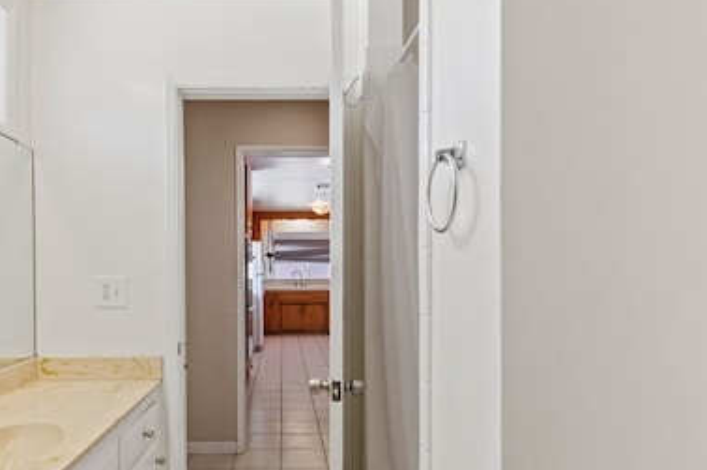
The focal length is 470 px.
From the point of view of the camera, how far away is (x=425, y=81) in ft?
3.57

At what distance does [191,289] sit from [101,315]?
1213mm

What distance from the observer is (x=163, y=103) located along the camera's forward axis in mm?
2026

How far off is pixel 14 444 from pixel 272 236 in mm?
8361

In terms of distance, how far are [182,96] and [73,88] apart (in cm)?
47

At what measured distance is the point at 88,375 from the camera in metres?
1.88

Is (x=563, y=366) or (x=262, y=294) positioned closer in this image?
(x=563, y=366)

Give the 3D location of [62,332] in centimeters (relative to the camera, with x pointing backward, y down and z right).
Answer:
(-190, 43, -129)

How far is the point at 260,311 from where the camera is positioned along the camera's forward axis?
23.9ft

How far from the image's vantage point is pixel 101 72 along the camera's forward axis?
79.0 inches

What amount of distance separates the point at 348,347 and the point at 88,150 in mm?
1420

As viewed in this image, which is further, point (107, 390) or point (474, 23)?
point (107, 390)

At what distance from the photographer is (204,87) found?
2.06m

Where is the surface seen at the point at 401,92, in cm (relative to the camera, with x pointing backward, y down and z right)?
(-169, -47, 14)

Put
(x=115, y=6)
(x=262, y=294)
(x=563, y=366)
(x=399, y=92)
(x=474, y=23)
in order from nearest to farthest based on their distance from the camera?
(x=563, y=366), (x=474, y=23), (x=399, y=92), (x=115, y=6), (x=262, y=294)

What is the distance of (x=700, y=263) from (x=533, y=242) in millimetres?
233

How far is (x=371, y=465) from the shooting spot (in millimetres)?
1822

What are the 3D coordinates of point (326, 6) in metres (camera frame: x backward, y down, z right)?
(-2.18, -1.00, -0.15)

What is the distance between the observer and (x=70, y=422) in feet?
4.49

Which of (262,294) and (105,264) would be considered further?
(262,294)

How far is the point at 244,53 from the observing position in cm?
211

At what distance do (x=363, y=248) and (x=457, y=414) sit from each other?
3.67 ft

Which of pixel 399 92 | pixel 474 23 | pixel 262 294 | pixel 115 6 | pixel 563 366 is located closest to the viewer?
pixel 563 366
